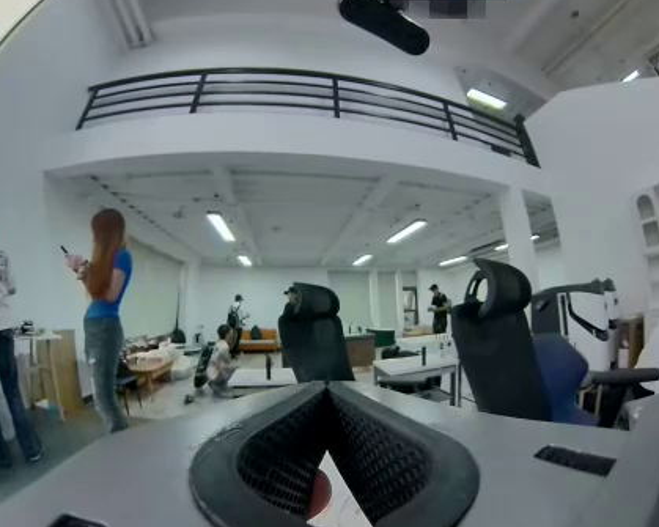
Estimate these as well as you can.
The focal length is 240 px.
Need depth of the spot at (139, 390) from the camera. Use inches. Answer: 94.2
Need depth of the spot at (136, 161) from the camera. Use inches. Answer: 65.8
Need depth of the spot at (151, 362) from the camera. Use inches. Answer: 107.7
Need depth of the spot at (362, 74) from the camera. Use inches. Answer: 99.5
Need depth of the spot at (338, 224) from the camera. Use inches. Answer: 164.6
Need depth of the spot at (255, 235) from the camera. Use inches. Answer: 178.7
